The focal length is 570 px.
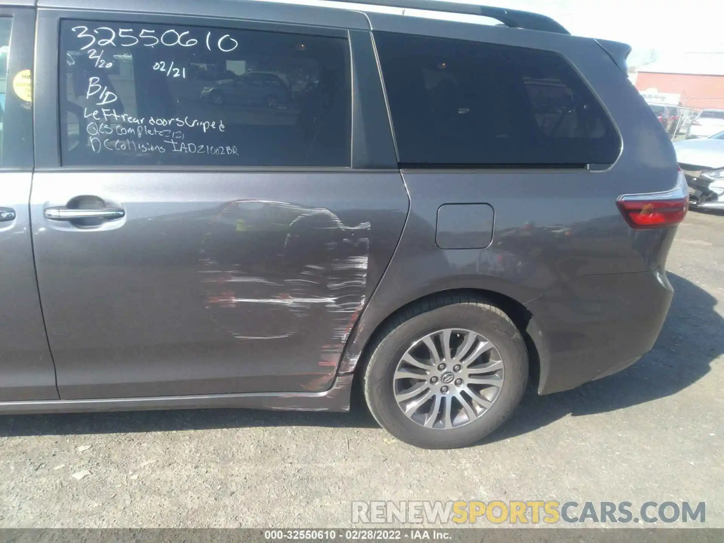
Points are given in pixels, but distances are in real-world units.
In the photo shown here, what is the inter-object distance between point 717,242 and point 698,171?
5.41 feet

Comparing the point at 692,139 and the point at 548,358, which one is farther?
the point at 692,139

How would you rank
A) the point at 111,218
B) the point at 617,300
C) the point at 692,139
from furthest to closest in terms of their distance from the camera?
1. the point at 692,139
2. the point at 617,300
3. the point at 111,218

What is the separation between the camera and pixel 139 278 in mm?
2230

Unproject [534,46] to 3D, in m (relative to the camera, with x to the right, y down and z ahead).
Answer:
(0.78, -1.02, 2.56)

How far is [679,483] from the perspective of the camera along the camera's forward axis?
259 cm

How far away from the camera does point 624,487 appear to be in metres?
2.55

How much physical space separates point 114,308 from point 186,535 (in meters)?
0.93

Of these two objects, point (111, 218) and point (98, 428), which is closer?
point (111, 218)

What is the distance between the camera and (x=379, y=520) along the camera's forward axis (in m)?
2.33

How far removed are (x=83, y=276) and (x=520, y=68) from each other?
2.05 metres

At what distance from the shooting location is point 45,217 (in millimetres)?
2131

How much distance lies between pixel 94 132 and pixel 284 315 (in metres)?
1.04

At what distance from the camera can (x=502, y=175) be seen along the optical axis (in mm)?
2445

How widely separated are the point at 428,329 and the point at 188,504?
1255 millimetres

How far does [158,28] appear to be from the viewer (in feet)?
7.28

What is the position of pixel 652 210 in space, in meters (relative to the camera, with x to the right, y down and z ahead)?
(1.30, -0.27, 2.53)

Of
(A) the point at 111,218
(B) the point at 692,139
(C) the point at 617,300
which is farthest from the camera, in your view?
(B) the point at 692,139

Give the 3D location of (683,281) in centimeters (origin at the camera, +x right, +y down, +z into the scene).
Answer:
(293, 9, 514)

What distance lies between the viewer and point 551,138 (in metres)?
2.55

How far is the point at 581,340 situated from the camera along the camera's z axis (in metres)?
2.63

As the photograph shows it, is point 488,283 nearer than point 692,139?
Yes

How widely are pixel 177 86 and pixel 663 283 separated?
235 cm
